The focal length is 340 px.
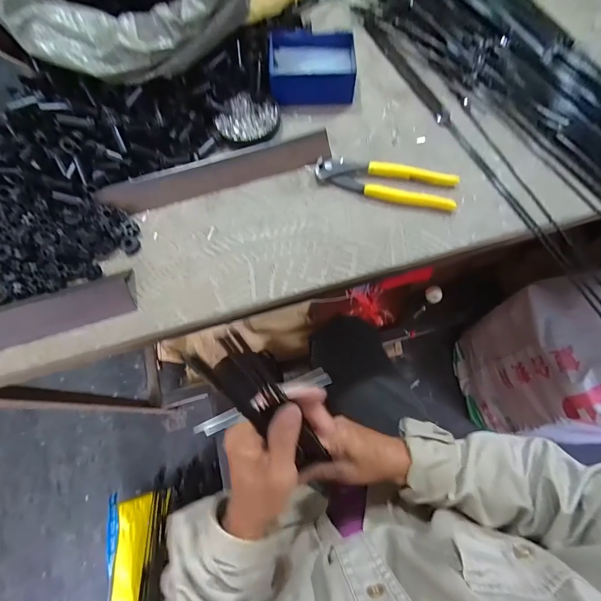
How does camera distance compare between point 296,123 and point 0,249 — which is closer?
point 0,249

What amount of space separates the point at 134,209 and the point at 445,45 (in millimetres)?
487

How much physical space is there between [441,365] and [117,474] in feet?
3.519

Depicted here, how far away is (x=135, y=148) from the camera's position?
1.326 ft

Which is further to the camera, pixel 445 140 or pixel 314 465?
pixel 445 140

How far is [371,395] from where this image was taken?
504 mm

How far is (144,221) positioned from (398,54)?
429 mm

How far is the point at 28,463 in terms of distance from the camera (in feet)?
3.595

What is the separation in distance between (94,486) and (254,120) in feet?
3.770

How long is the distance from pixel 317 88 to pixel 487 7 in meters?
0.277

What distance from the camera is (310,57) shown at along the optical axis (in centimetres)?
45.6

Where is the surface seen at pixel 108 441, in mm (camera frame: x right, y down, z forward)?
(-611, 451, 1091)

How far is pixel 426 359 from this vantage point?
1.106 meters

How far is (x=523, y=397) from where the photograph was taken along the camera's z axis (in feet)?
2.713

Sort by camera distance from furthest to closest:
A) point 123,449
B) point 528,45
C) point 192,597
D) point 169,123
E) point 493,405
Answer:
1. point 123,449
2. point 493,405
3. point 528,45
4. point 169,123
5. point 192,597

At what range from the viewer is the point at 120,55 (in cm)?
37.2

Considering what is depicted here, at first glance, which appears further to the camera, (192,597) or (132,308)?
(132,308)

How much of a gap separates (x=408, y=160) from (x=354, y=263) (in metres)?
0.163

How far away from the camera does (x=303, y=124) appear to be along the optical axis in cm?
45.4

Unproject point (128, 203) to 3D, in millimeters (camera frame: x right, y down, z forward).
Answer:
(-201, -113, 400)

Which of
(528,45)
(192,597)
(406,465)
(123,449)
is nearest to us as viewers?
(192,597)

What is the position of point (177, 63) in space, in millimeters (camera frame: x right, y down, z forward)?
(-147, -282, 408)

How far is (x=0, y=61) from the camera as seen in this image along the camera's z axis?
42.2 cm
